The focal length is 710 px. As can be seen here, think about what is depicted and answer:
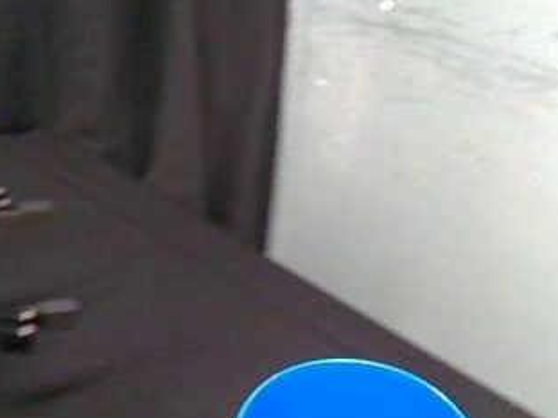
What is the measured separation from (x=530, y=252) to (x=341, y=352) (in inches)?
13.51

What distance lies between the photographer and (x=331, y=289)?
1.008 metres

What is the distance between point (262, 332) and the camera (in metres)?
0.533

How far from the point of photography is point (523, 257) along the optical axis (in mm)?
775

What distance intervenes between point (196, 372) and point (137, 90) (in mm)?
508

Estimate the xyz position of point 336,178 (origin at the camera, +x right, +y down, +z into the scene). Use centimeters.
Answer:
(7.7, -3.9, 94.9)

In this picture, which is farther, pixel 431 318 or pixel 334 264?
pixel 334 264

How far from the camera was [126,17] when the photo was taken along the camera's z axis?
854mm

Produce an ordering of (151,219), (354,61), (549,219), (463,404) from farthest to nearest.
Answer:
(354,61) > (549,219) > (151,219) > (463,404)

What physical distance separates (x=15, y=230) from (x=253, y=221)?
420mm

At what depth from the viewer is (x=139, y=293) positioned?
0.568 m

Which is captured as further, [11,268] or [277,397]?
[11,268]

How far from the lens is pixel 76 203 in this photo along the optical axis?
706mm

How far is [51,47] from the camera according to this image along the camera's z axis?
0.824 meters

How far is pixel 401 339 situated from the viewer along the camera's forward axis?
1.769 ft

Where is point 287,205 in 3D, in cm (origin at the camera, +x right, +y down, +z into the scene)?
(1.4, -0.3, 103.2)

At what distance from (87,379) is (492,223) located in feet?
1.651

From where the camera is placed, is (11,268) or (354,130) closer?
(11,268)

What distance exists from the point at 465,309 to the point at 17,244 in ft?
1.695

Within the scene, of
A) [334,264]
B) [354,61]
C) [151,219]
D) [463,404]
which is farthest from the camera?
[334,264]

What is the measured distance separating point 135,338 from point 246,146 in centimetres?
48.4

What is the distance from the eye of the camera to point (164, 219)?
689 mm

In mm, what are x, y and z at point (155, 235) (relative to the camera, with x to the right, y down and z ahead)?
(-114, 26, 661)
